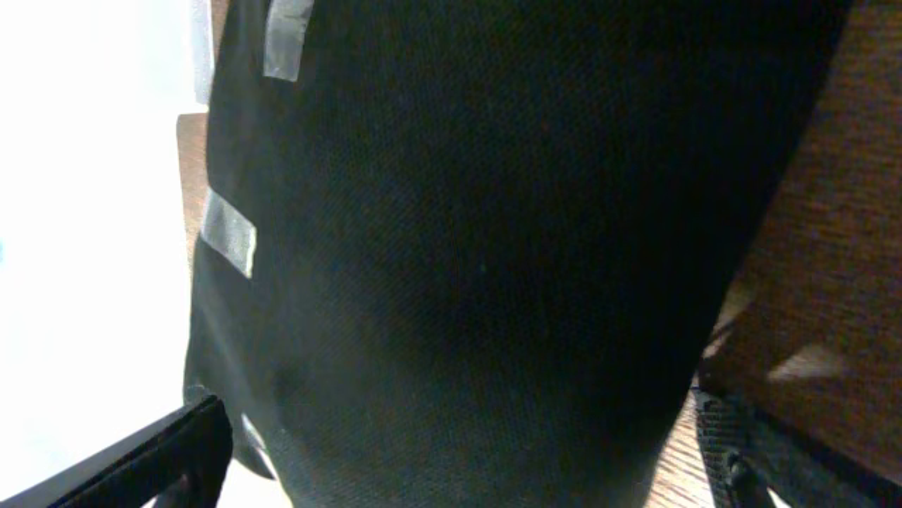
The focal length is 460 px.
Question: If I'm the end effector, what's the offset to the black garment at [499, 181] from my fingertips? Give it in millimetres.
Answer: right by 8 millimetres, up by 52 millimetres and back by 5 millimetres

